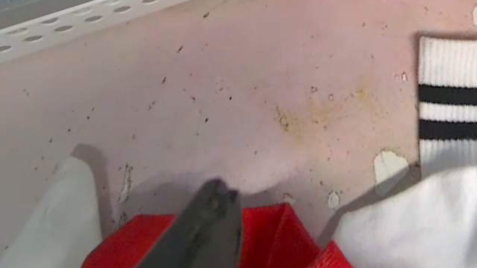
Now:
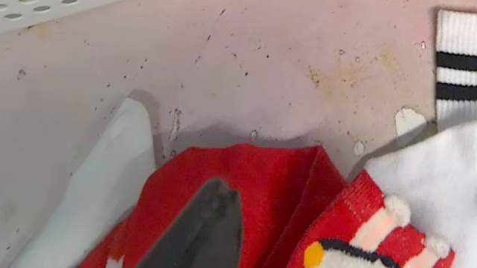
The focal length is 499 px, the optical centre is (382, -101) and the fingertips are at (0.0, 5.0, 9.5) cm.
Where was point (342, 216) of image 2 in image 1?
out of view
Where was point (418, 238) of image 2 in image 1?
out of view
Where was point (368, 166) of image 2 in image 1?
[343, 222]
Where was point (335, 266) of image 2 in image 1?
out of view
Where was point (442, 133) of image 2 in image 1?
[426, 180]
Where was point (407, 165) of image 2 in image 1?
[387, 219]
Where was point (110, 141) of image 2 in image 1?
[49, 209]
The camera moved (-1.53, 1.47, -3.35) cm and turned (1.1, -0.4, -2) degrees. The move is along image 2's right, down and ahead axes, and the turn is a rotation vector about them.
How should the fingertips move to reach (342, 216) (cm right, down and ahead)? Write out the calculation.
Same point in image 1: out of view, so can't triangulate
Depth by eye ≈ 22.3 cm
Right of the camera ≈ -1.8 cm
Down from the camera ≈ 13.2 cm
From the fingertips = (right, down, depth) - fingertips = (-1.8, 13.2, 22.3) - (0.0, 5.0, 9.5) = (-1.8, 8.2, 12.8) cm
Would closing now pinch that exact spot? no
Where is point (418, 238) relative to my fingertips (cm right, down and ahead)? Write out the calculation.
Same point in image 1: out of view, so can't triangulate
Depth by eye ≈ 23.7 cm
Right of the camera ≈ 1.7 cm
Down from the camera ≈ 15.0 cm
From the fingertips = (right, down, depth) - fingertips = (1.7, 15.0, 23.7) - (0.0, 5.0, 9.5) = (1.7, 10.0, 14.2) cm
Would closing now pinch that exact spot? no
